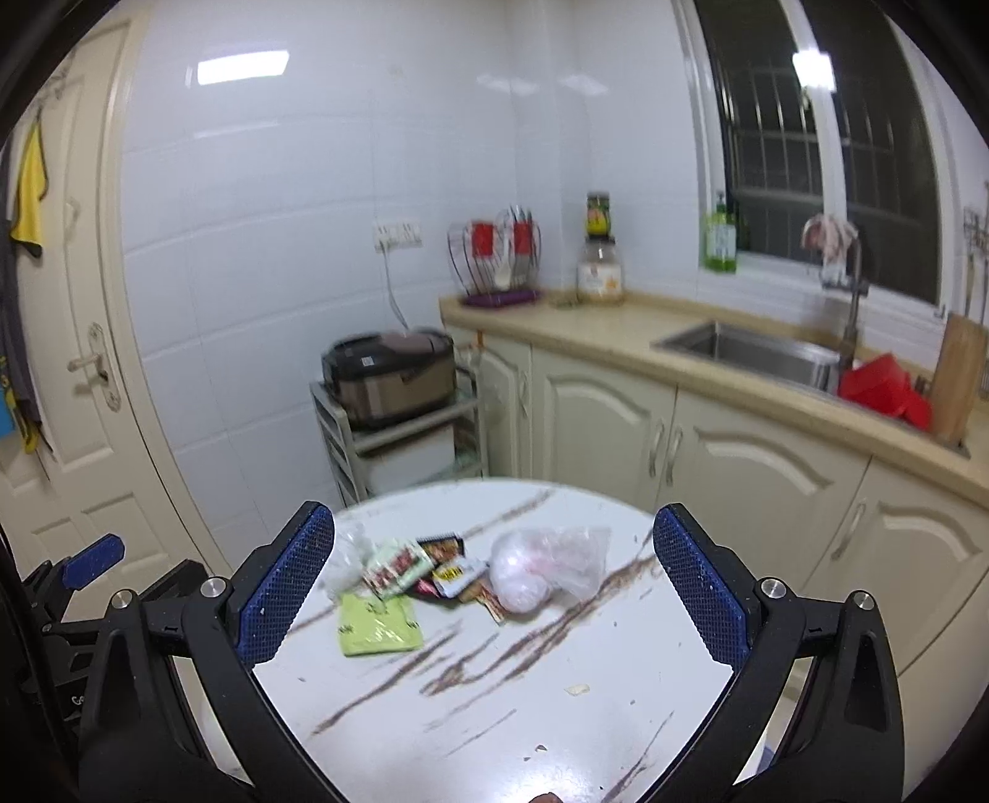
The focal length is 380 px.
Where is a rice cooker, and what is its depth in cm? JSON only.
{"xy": [389, 377], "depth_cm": 93.1}
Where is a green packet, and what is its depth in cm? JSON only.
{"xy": [377, 626], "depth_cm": 31.2}
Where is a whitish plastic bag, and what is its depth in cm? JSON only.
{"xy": [544, 566], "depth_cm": 36.2}
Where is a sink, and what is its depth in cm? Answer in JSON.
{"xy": [748, 352], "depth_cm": 89.8}
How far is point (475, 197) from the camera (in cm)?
123.8
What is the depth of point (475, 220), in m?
1.268
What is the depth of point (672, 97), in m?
0.876
